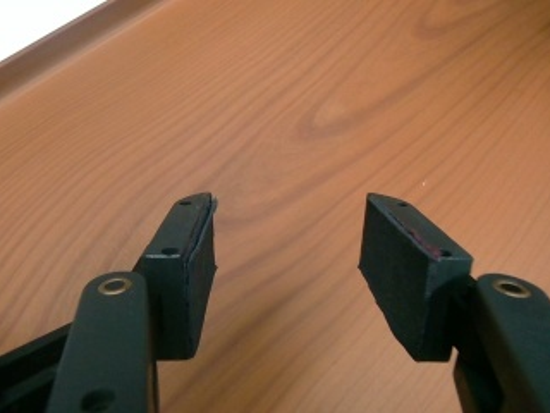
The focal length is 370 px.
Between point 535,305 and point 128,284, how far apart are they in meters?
0.07

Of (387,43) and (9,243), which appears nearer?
(9,243)

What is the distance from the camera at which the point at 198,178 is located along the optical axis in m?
0.17

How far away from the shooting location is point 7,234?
14.8cm

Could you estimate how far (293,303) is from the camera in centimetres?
15.1

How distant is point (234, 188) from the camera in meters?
0.17

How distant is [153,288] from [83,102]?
14.2 cm

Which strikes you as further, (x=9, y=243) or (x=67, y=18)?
(x=67, y=18)

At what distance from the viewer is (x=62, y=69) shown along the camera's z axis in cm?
18.3

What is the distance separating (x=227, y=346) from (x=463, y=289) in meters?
0.09

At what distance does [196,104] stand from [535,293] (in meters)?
0.16

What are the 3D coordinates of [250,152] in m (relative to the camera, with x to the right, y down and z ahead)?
(-0.012, -0.025, 0.176)

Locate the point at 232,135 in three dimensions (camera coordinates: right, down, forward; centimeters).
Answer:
(-2.0, -3.4, 17.8)

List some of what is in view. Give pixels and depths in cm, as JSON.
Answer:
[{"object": "smooth tray", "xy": [301, 104], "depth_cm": 19.0}]

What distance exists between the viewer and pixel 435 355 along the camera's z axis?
79mm

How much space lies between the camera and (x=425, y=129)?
7.55 inches

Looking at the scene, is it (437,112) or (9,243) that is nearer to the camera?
(9,243)

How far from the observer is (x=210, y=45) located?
0.20 m
